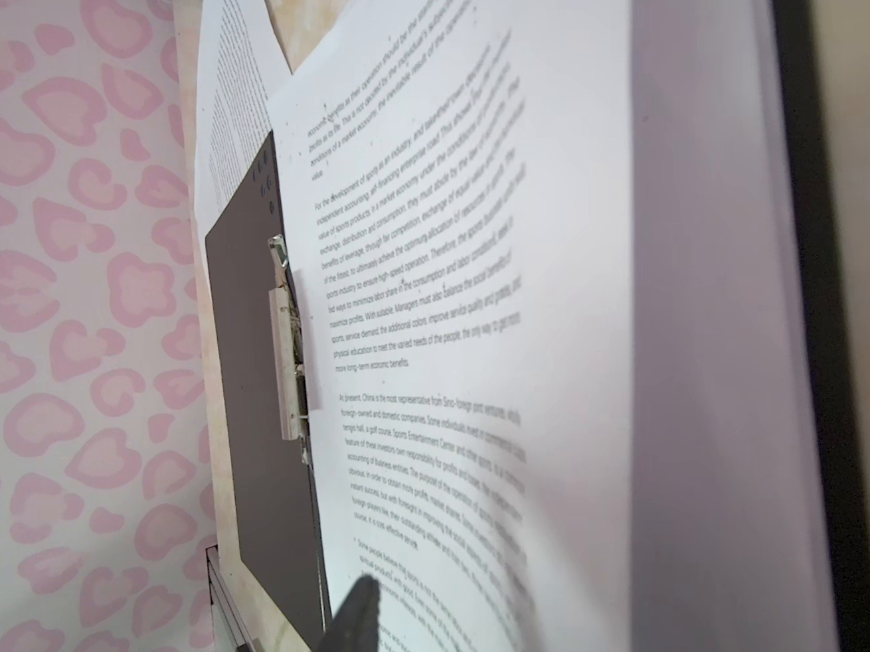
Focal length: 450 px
What's the distance between the gripper's fingertips and the sheet at pixel (449, 116)?
A. 11.5 cm B. 5.4 cm
Answer: A
